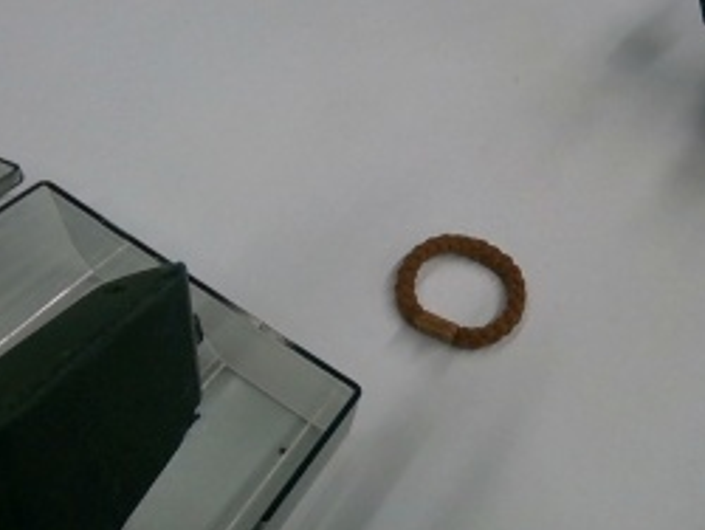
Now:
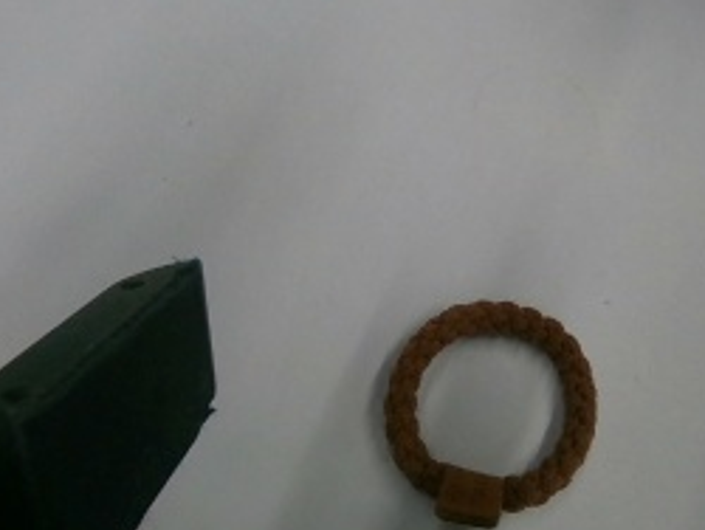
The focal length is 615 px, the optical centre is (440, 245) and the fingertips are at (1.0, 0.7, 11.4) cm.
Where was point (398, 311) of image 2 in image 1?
[413, 237]
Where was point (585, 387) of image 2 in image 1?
[519, 291]
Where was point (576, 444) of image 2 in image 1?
[507, 318]
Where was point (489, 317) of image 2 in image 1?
[465, 243]
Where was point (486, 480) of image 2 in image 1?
[451, 323]
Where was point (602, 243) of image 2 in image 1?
[546, 227]
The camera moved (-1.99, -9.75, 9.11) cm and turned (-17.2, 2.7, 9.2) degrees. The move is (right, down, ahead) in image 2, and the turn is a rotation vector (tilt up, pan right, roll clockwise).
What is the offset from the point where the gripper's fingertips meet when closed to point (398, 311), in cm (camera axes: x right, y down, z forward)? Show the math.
In image 1: (413, 237)
Lens distortion: small
With the camera's turn undone = (413, 237) rotated by (17.2, -2.7, -9.2) degrees = (365, 54)
Shift in y = 54 - 311 = -257 px
Pixels from centre = 54 - 245 = -191 px
Depth = (focal length * move down - pixels from centre * move ahead) / shift = (615 * (-9.75) - (-191) * 9.11) / (-257) = (-5996.25 - (-1740.01)) / (-257) = -4256.24 / (-257) = 16.6 cm
Right of the camera = (x - centre x) * depth / focal length = (398 - 440) * 16.6 / 615 = -1.1 cm
Down from the camera = (y - centre y) * depth / focal length = (311 - 245) * 16.6 / 615 = 1.8 cm
Offset = (right, down, depth) - fingertips = (-1.1, 1.8, 16.6) - (1.0, 0.7, 11.4) = (-2.1, 1.1, 5.2) cm
Between the fingers? no
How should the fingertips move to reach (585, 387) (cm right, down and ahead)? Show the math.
In image 1: (519, 291)
Lens distortion: small
With the camera's turn undone = (519, 291) rotated by (17.2, -2.7, -9.2) degrees = (483, 94)
Shift in y = 94 - 387 = -293 px
Pixels from centre = 94 - 245 = -151 px
Depth = (focal length * move down - pixels from centre * move ahead) / shift = (615 * (-9.75) - (-151) * 9.11) / (-293) = (-5996.25 - (-1375.61)) / (-293) = -4620.64 / (-293) = 15.8 cm
Right of the camera = (x - centre x) * depth / focal length = (585 - 440) * 15.8 / 615 = 3.7 cm
Down from the camera = (y - centre y) * depth / focal length = (387 - 245) * 15.8 / 615 = 3.6 cm
Offset = (right, down, depth) - fingertips = (3.7, 3.6, 15.8) - (1.0, 0.7, 11.4) = (2.7, 2.9, 4.4) cm
Between the fingers? no
